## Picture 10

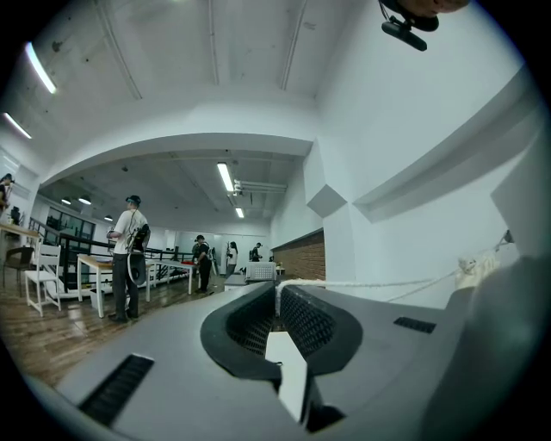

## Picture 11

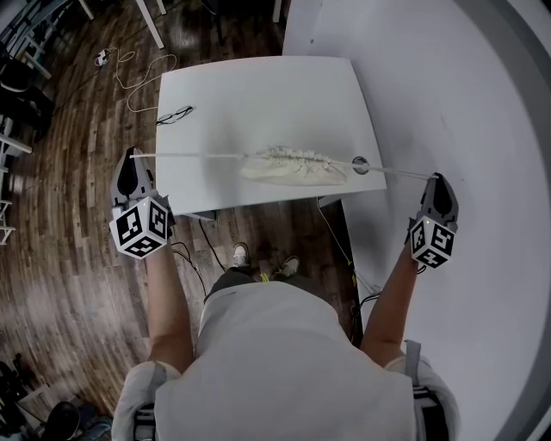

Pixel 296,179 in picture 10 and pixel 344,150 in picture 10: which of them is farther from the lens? pixel 296,179 in picture 10
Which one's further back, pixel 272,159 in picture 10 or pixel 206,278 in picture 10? pixel 206,278 in picture 10
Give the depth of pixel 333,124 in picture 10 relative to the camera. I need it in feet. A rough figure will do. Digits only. 4
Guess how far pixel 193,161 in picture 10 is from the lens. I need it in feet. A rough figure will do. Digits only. 11
